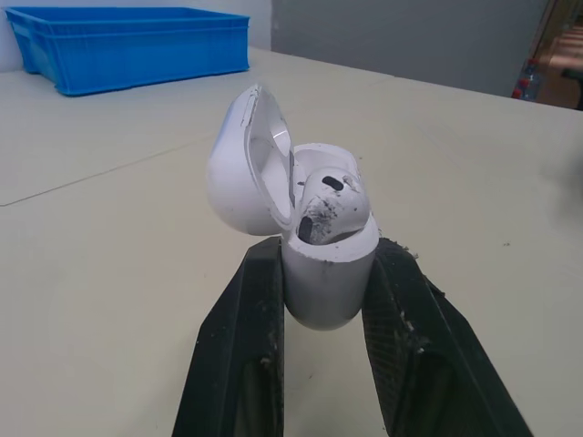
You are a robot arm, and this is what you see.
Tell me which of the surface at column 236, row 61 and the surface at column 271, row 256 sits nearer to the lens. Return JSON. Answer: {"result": "surface at column 271, row 256"}
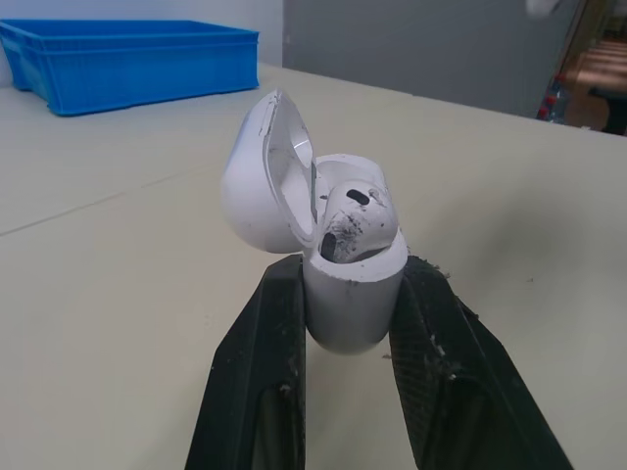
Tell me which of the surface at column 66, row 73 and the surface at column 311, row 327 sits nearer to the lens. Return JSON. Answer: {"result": "surface at column 311, row 327"}
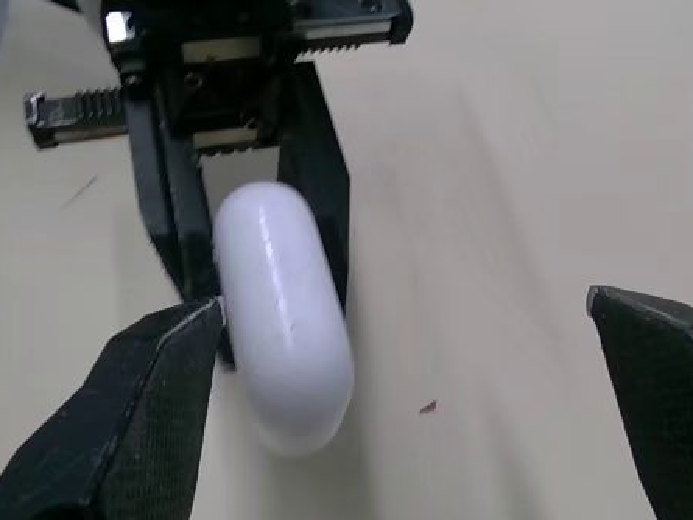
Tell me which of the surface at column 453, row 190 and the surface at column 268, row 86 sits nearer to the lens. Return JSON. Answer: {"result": "surface at column 268, row 86"}
